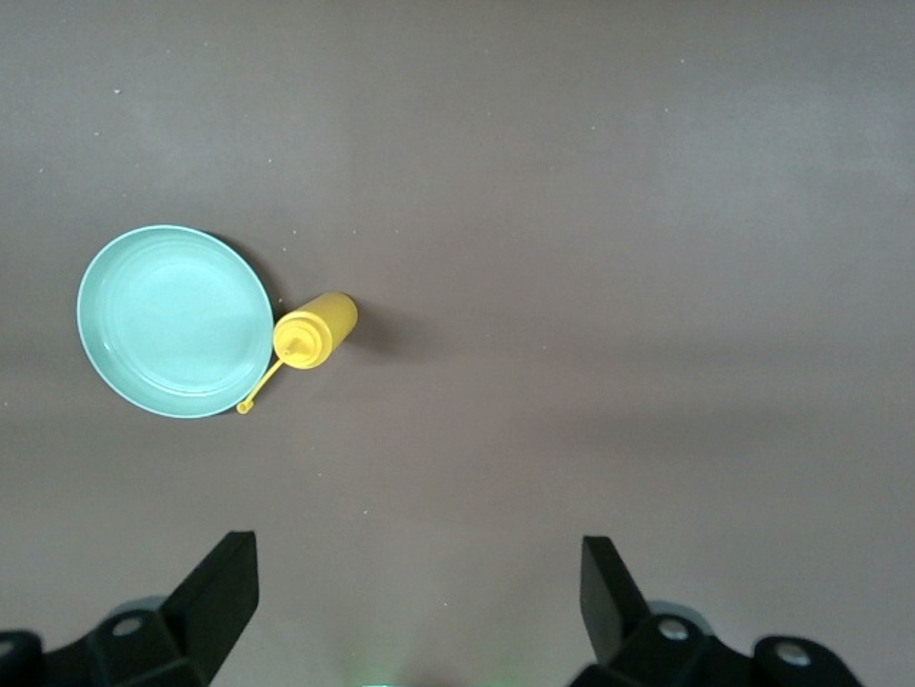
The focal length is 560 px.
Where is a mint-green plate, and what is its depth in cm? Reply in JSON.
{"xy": [173, 308], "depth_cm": 57.2}
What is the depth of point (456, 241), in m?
0.56
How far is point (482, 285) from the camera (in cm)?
57.1
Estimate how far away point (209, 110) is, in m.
0.53
